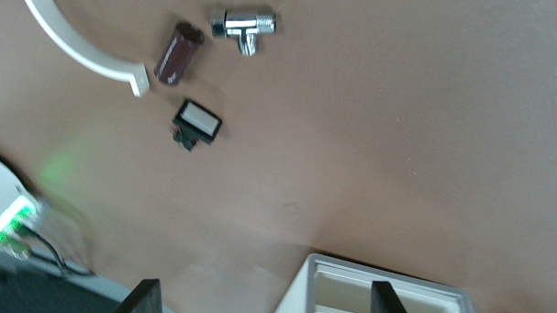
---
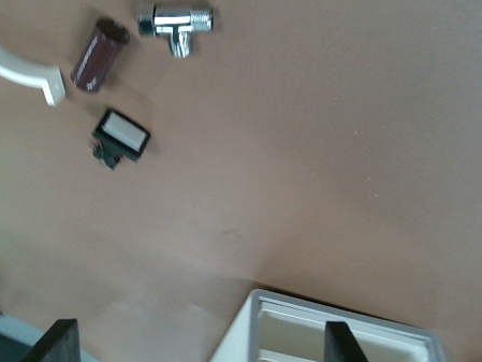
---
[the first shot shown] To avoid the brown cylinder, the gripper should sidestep right.
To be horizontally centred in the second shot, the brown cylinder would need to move right.
